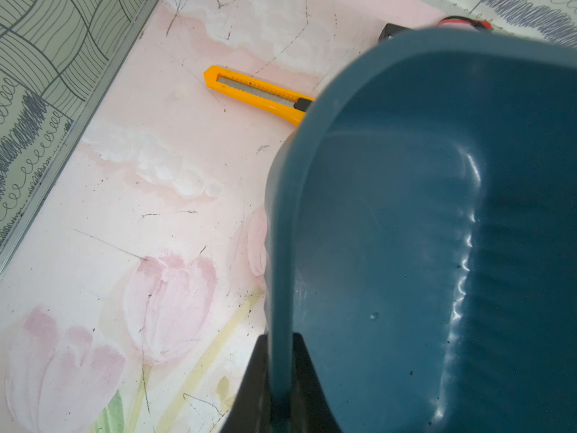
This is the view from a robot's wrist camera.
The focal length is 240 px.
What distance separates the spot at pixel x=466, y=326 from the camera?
around 0.175 meters
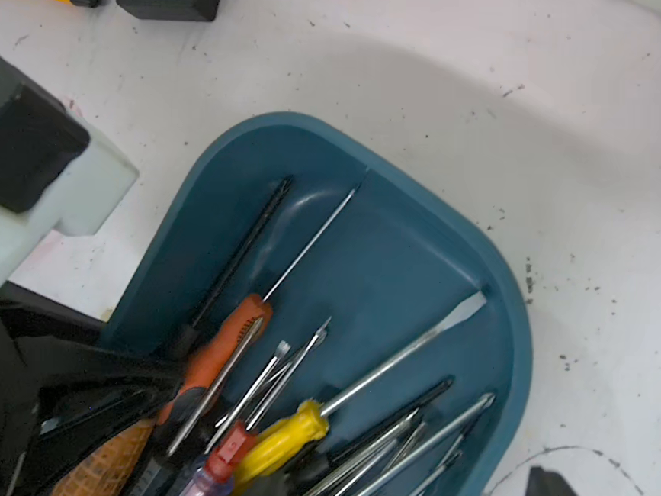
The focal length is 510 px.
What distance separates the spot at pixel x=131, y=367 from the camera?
around 0.237 meters
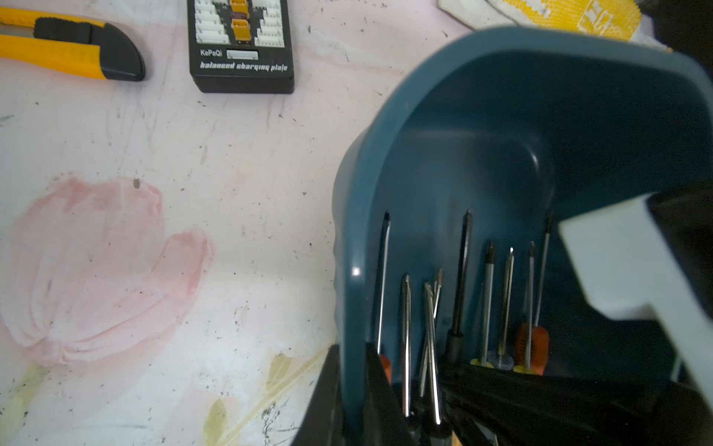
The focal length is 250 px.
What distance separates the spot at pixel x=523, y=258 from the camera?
around 0.170 meters
